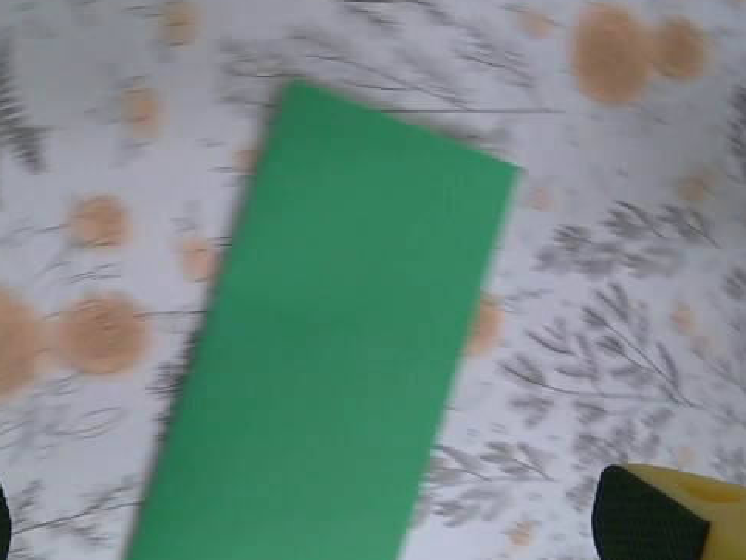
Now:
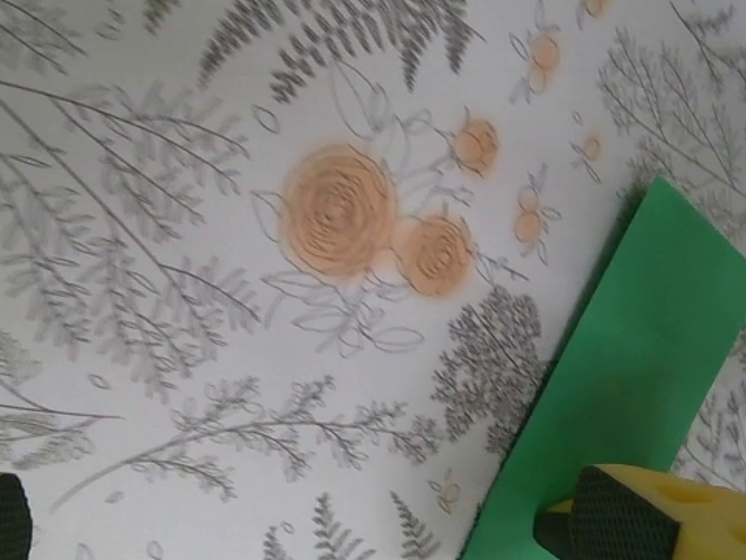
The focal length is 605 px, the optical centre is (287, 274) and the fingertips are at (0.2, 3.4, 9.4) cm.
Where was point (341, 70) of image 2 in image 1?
out of view
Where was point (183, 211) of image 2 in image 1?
out of view
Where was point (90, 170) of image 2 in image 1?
out of view
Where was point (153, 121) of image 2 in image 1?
out of view
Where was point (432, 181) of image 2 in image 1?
[62, 275]
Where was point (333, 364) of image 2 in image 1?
[34, 469]
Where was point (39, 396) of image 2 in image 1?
out of view
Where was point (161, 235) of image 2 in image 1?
out of view
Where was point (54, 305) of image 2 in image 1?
out of view
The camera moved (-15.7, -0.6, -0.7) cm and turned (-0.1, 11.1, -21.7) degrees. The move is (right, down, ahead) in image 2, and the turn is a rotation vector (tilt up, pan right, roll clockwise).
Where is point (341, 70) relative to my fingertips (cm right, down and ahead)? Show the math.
Match in image 1: out of view, so can't triangulate
Estimated depth ≈ 17.7 cm
Right of the camera = (x − centre x) × depth ÷ focal length = (341 − 287) × 17.7 ÷ 605 = 1.6 cm
Down from the camera = (y − centre y) × depth ÷ focal length = (70 − 274) × 17.7 ÷ 605 = -6.0 cm
Offset = (right, down, depth) − fingertips = (1.6, -6.0, 17.7) − (0.2, 3.4, 9.4) = (1.4, -9.4, 8.3) cm
Between the fingers? no
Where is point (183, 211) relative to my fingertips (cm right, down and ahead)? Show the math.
Match in image 1: out of view, so can't triangulate
Estimated depth ≈ 16.2 cm
Right of the camera = (x − centre x) × depth ÷ focal length = (183 − 287) × 16.2 ÷ 605 = -2.8 cm
Down from the camera = (y − centre y) × depth ÷ focal length = (211 − 274) × 16.2 ÷ 605 = -1.7 cm
Offset = (right, down, depth) − fingertips = (-2.8, -1.7, 16.2) − (0.2, 3.4, 9.4) = (-3.0, -5.1, 6.8) cm
Between the fingers? no
